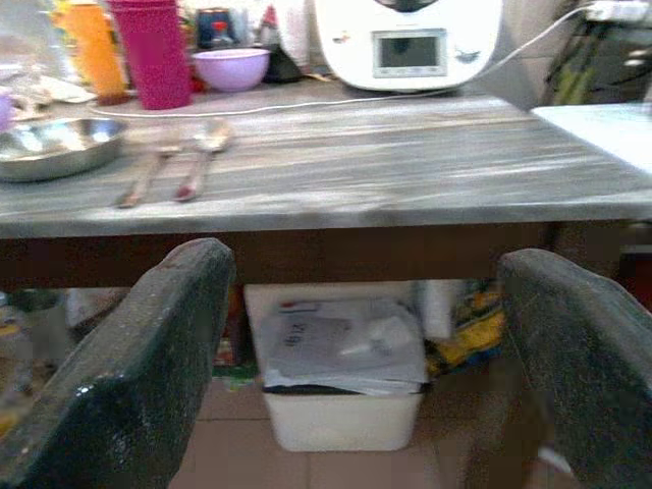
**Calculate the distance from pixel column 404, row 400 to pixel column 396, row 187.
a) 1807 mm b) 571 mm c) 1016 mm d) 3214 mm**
b) 571 mm

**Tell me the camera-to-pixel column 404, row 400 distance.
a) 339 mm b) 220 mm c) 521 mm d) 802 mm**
d) 802 mm

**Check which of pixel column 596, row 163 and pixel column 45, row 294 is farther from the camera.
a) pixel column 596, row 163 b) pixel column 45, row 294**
b) pixel column 45, row 294

